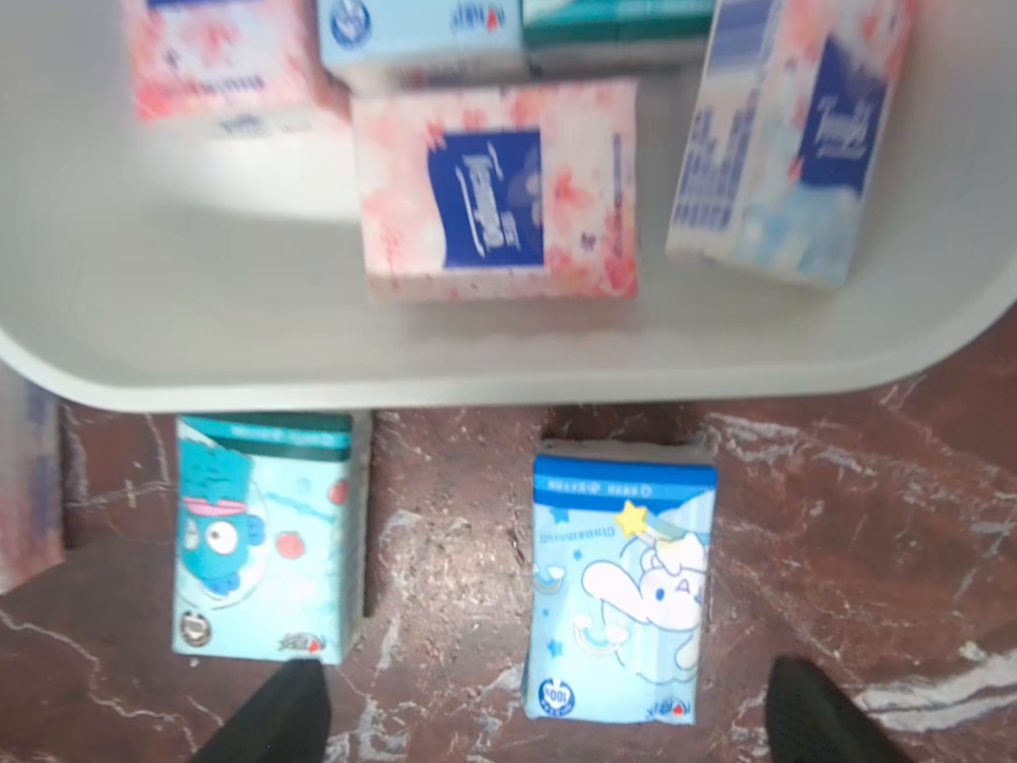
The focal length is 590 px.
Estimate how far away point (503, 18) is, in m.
0.15
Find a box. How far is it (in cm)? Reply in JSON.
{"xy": [815, 18], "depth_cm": 12.5}
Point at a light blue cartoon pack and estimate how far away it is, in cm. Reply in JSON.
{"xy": [624, 502], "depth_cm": 16.5}
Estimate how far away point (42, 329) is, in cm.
14.3
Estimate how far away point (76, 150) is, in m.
0.17
